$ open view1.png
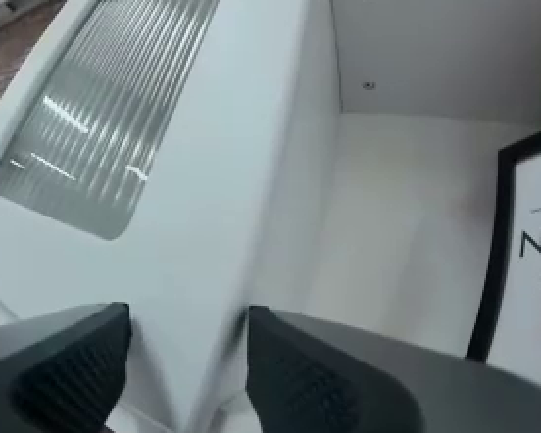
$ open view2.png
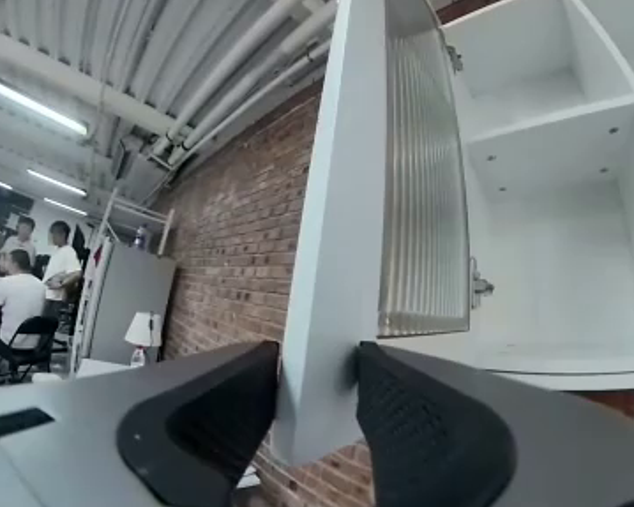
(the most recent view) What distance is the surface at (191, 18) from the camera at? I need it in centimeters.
approximately 124.7 cm
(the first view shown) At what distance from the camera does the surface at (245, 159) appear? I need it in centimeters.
approximately 12.4 cm
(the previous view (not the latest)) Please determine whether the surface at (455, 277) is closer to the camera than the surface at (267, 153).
nope
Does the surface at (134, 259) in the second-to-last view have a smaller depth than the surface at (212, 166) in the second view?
yep
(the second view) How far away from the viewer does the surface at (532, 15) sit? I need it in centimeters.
approximately 31.1 cm
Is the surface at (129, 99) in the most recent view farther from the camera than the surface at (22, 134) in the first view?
yep
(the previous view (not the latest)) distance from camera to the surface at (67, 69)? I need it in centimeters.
approximately 20.2 cm
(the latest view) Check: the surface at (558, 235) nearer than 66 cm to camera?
yep
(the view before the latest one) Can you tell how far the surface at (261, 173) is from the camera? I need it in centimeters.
approximately 12.6 cm
